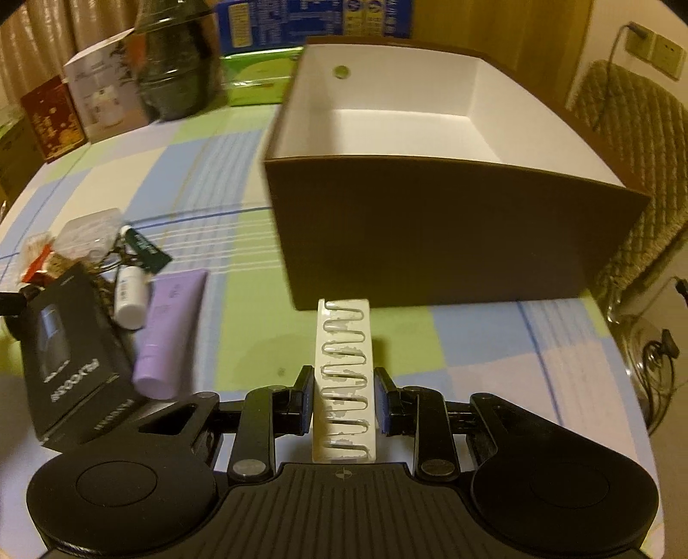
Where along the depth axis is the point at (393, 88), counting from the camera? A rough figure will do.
Around 38 centimetres
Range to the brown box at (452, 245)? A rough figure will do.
Around 17 centimetres
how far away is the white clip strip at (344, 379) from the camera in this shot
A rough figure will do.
Around 13 centimetres
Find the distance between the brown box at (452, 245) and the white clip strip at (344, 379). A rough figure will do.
Around 10 centimetres
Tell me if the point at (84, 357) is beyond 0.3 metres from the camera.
No
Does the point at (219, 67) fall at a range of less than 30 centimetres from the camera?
No
